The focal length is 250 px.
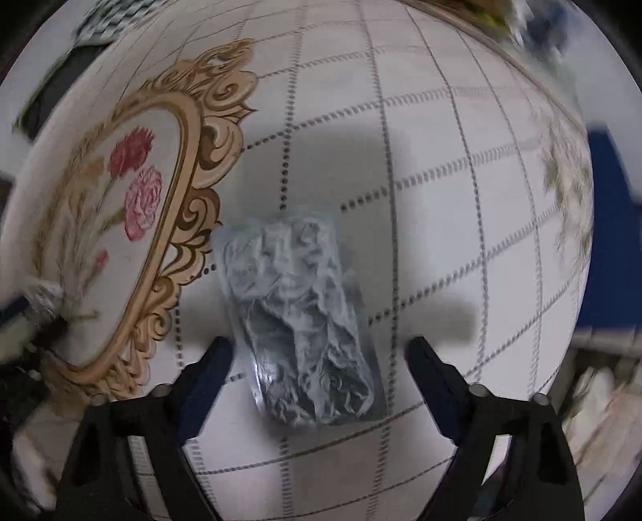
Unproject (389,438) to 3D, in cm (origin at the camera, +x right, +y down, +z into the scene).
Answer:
(4.3, 10.2, 12.2)

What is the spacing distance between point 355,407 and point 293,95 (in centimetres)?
18.7

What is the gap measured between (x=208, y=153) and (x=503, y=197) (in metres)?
0.19

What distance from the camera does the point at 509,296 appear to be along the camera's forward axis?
127 millimetres

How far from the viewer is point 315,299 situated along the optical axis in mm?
121

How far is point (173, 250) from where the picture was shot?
4.80 inches

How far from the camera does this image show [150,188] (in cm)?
12.3

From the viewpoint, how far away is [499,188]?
5.06 inches

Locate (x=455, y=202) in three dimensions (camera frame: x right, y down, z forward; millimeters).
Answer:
(81, -41, 127)

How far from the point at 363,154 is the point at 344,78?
0.06 meters

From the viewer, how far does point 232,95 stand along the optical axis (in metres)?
0.13

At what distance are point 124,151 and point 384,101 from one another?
18.5cm

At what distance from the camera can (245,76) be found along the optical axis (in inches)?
4.96

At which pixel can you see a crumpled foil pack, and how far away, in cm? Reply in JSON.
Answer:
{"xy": [299, 320], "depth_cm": 12.0}

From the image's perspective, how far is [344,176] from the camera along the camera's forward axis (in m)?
0.13
